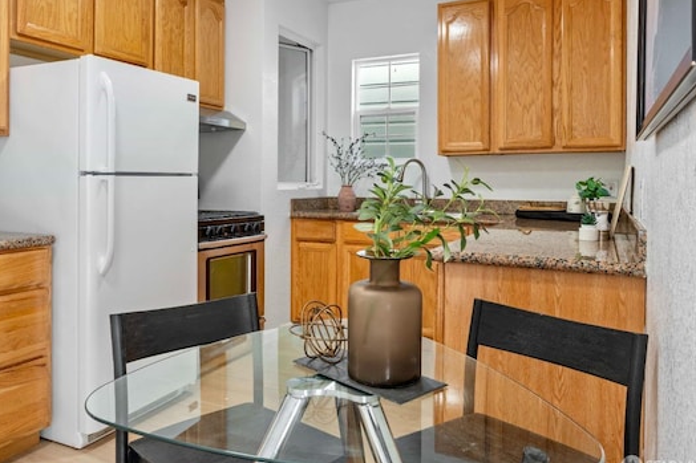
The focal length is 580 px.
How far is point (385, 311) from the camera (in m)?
1.13
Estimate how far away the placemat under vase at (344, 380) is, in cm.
117.5
